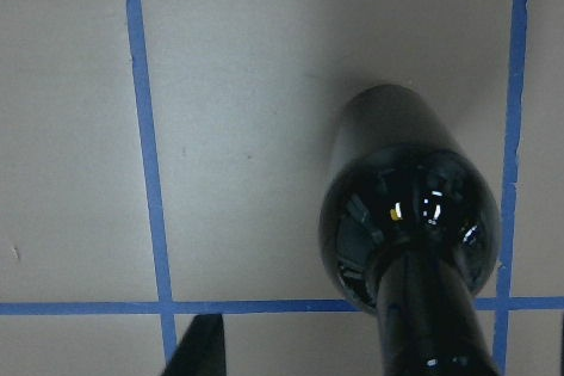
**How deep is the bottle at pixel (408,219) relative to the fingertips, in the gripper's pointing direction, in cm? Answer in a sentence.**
Along the gripper's pointing direction, the bottle at pixel (408,219) lies ahead of the fingertips by 3.5 cm.

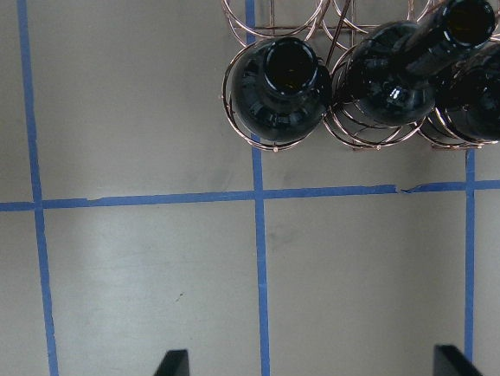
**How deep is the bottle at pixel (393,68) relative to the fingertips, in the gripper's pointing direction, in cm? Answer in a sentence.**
Along the gripper's pointing direction, the bottle at pixel (393,68) lies ahead of the fingertips by 11.2 cm.

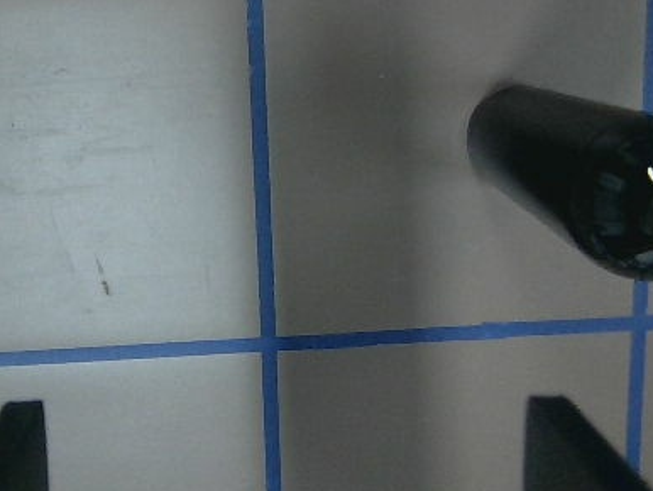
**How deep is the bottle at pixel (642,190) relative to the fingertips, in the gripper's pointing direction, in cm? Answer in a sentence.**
Along the gripper's pointing direction, the bottle at pixel (642,190) lies ahead of the fingertips by 16.1 cm.

